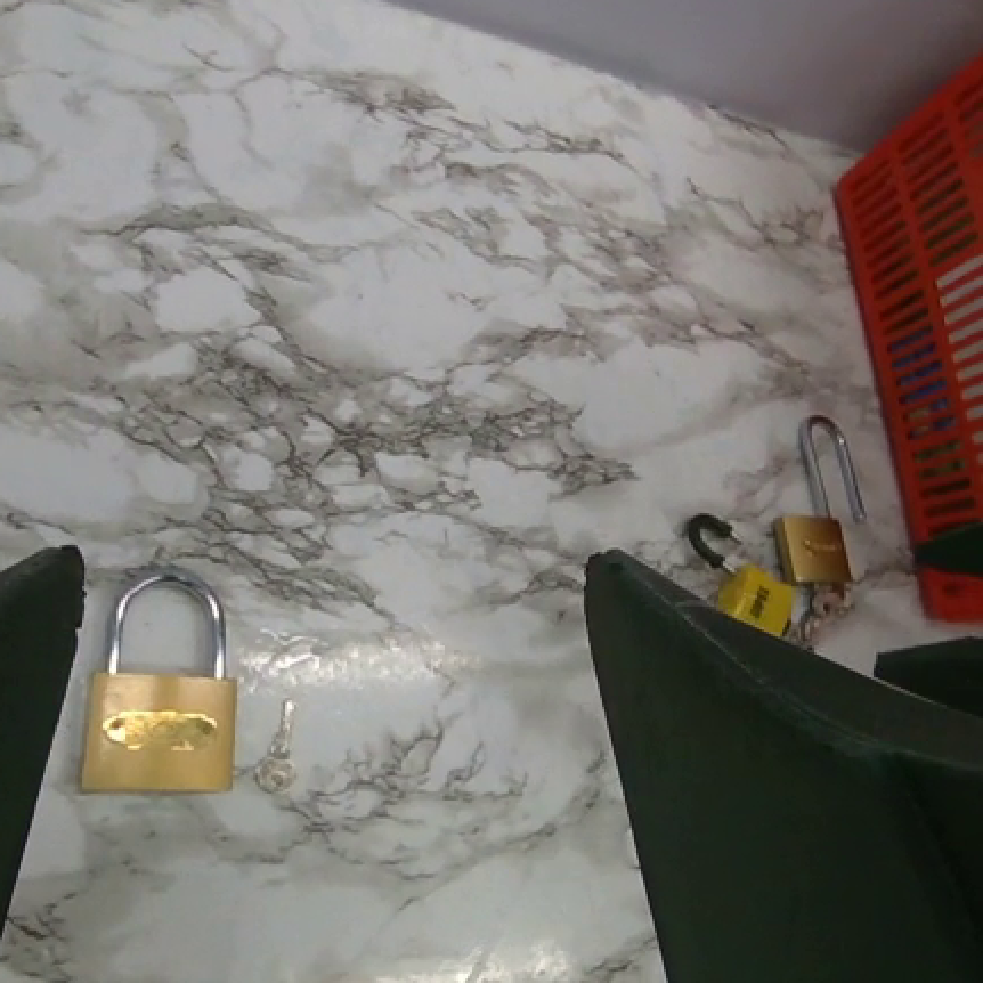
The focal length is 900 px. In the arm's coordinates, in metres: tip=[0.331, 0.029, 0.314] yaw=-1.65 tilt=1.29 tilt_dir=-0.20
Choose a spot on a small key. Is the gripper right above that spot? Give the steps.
Small key: pixel (274, 774)
Going straight down, the gripper lands at: (102, 727)
Offset right in the picture ≈ 0.085 m
Offset up in the picture ≈ -0.016 m
Picture right, in the arm's axes = (cos(yaw), sin(yaw)) = (cos(-1.65), sin(-1.65)) = (-0.079, -0.997)
Picture up, in the arm's axes = (-sin(yaw), cos(yaw)) = (0.997, -0.079)
Move = offset right * picture right + offset up * picture up = 0.085 * (-0.079, -0.997) + (-0.016) * (0.997, -0.079) = (-0.023, -0.083) m
Target = tip + move = (0.331, 0.029) + (-0.023, -0.083) = (0.308, -0.054) m
Distance to move = sqrt((-0.023)^2 + (-0.083)^2) = 0.086 m
Lined up (within 0.02 m)? 0.086 >= 0.02, so no
